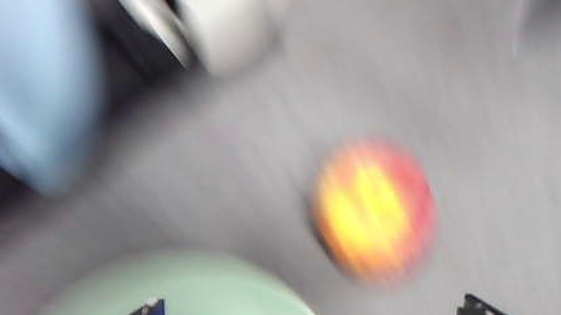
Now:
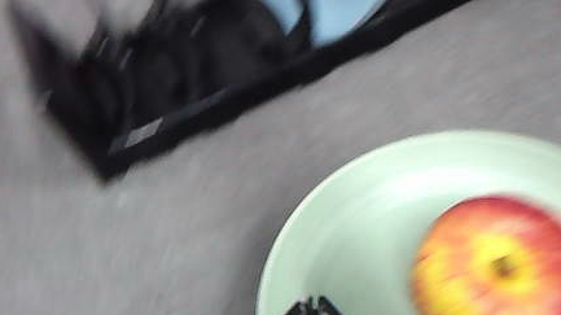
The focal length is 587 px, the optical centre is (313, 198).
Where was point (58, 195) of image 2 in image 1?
out of view
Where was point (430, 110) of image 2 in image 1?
[155, 237]
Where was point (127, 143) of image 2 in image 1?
out of view
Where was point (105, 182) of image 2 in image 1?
out of view
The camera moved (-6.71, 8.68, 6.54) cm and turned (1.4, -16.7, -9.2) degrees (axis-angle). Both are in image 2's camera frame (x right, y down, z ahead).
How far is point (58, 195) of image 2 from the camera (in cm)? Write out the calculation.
Same point in image 1: out of view, so can't triangulate
Depth ≈ 39.1 cm
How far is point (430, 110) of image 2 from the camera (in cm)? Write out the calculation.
Same point in image 1: (155, 237)
Lens distortion: small
With the camera's turn undone = (155, 237) rotated by (-1.4, 16.7, 9.2) degrees = (324, 238)
Parallax in y = 238 − 110 = 128 px
Pixels from centre = 238 − 198 = 40 px
Depth = (focal length × move down − pixels from centre × move ahead) ÷ parallax = (587 × 8.68 − 40 × 6.54) ÷ 128 = (5095.16 − 261.6) ÷ 128 = 4833.56 ÷ 128 = 37.8 cm
